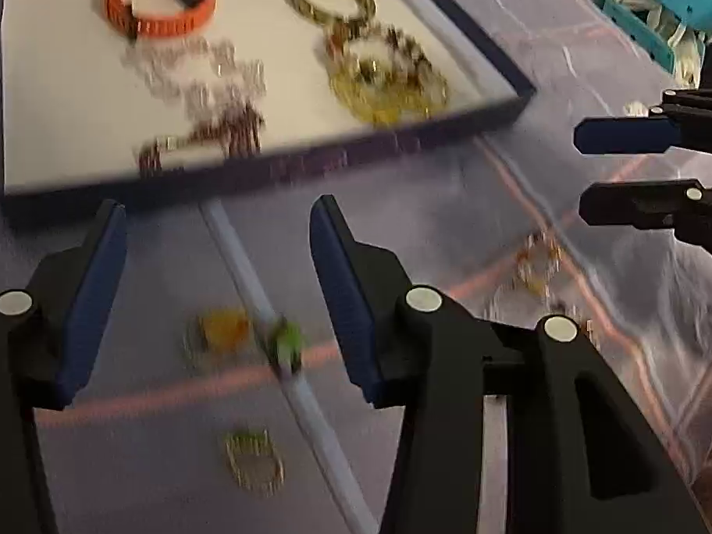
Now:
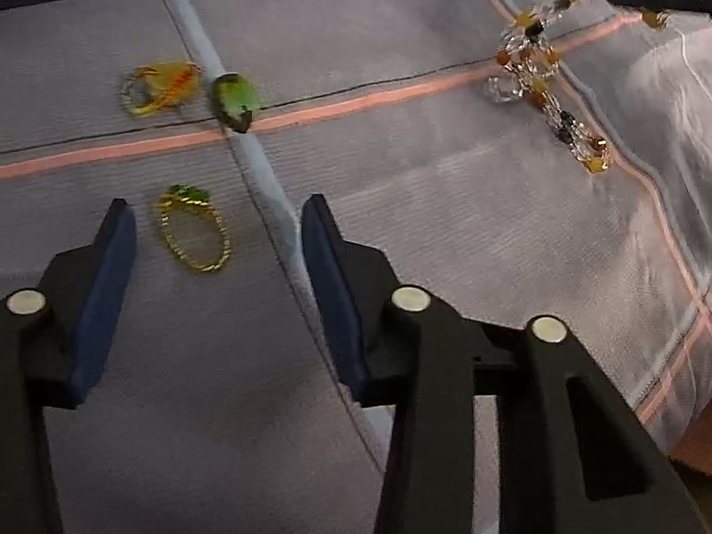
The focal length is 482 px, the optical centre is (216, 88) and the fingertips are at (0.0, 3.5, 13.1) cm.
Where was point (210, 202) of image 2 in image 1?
[267, 440]
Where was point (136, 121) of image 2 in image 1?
[195, 365]
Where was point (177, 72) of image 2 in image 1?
[232, 324]
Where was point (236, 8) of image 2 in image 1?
[279, 236]
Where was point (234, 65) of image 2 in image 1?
[281, 305]
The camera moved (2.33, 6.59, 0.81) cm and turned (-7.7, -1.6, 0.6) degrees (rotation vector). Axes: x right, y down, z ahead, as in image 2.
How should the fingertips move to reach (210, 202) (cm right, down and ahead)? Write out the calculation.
Same point in image 1: (267, 440)
Lens distortion: too large to triangulate
Depth by eye ≈ 13.6 cm
Right of the camera = (x − centre x) × depth ÷ focal length = (210 − 216) × 13.6 ÷ 482 = -0.2 cm
Down from the camera = (y − centre y) × depth ÷ focal length = (202 − 88) × 13.6 ÷ 482 = 3.2 cm
From the fingertips = (right, down, depth) − fingertips = (-0.2, 3.2, 13.6) − (0.0, 3.5, 13.1) = (-0.2, -0.3, 0.5) cm
Between the fingers? maybe
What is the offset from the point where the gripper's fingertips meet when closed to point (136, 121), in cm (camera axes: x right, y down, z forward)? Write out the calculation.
Same point in image 1: (195, 365)
Lens distortion: too large to triangulate
Depth by eye ≈ 15.2 cm
Right of the camera = (x − centre x) × depth ÷ focal length = (136 − 216) × 15.2 ÷ 482 = -2.5 cm
Down from the camera = (y − centre y) × depth ÷ focal length = (121 − 88) × 15.2 ÷ 482 = 1.0 cm
From the fingertips = (right, down, depth) − fingertips = (-2.5, 1.0, 15.2) − (0.0, 3.5, 13.1) = (-2.5, -2.5, 2.1) cm
Between the fingers? no
